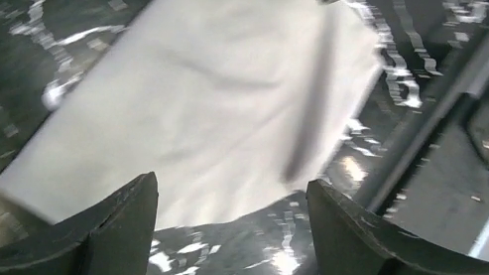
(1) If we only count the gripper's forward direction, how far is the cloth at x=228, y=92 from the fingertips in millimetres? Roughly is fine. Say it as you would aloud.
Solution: ninety-six millimetres
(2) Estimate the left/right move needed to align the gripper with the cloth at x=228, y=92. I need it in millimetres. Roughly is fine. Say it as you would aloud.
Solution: left six millimetres
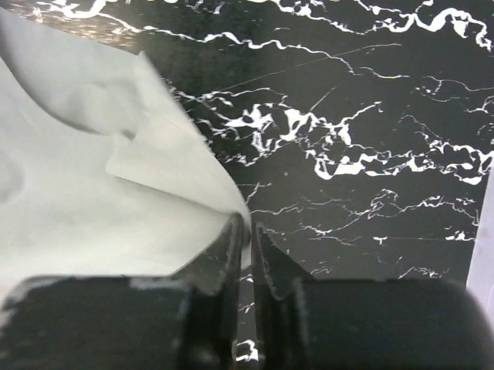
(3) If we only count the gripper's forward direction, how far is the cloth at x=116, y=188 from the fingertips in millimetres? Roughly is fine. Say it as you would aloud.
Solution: sixty-five millimetres
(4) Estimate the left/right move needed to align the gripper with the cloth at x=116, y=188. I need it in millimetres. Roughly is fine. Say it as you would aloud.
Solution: left ninety-nine millimetres
